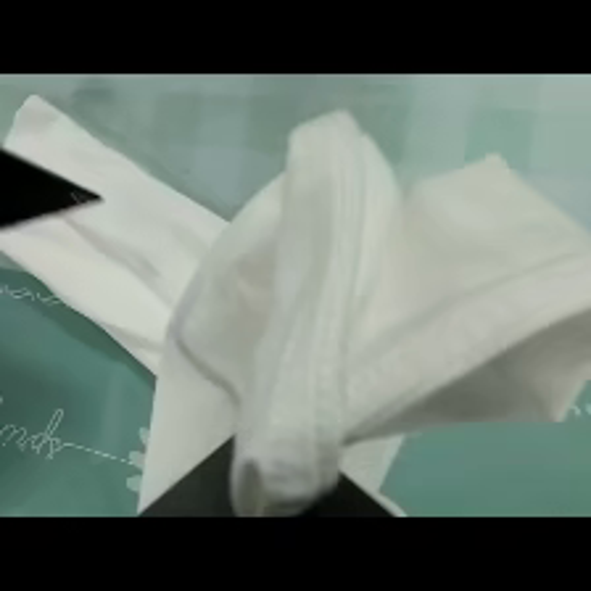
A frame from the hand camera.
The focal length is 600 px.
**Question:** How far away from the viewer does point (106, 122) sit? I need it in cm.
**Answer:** approximately 51.0cm

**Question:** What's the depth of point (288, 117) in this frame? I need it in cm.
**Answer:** approximately 45.2cm

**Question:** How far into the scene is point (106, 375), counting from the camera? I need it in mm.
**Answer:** approximately 510mm

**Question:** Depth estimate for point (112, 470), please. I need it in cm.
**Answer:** approximately 50.7cm

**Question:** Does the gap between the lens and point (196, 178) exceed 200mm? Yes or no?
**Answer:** yes

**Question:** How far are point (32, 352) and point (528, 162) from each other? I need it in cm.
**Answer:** approximately 42.1cm

